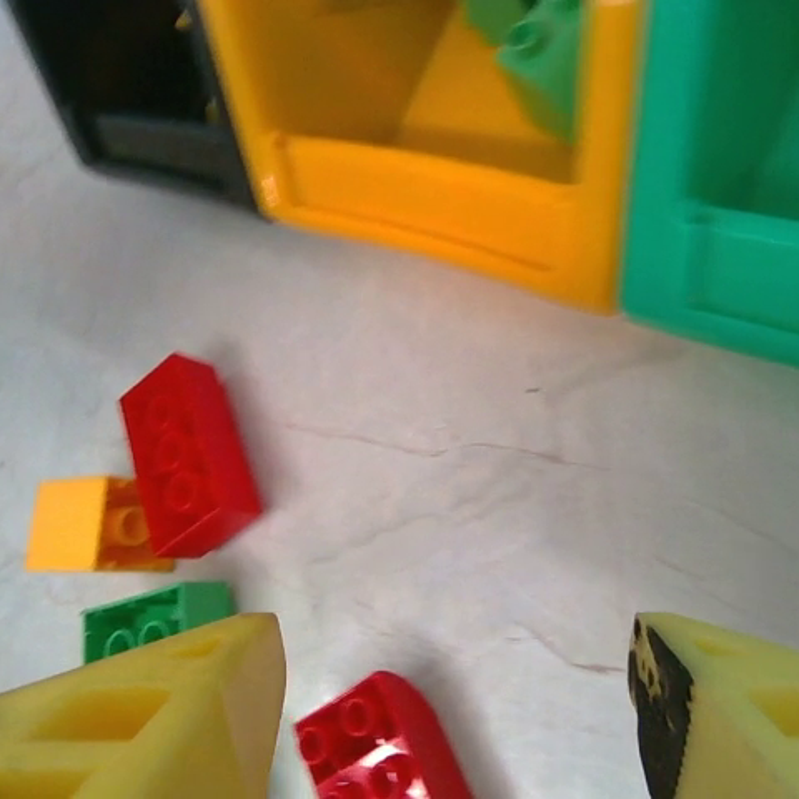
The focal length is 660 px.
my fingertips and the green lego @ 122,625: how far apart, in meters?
0.174m
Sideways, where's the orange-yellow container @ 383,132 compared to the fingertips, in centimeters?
left: 2.3cm
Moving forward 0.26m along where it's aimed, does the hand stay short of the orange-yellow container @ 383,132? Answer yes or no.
no
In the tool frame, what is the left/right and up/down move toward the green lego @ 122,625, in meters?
left: 0.111m and down: 0.093m
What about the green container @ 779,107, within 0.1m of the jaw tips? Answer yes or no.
no
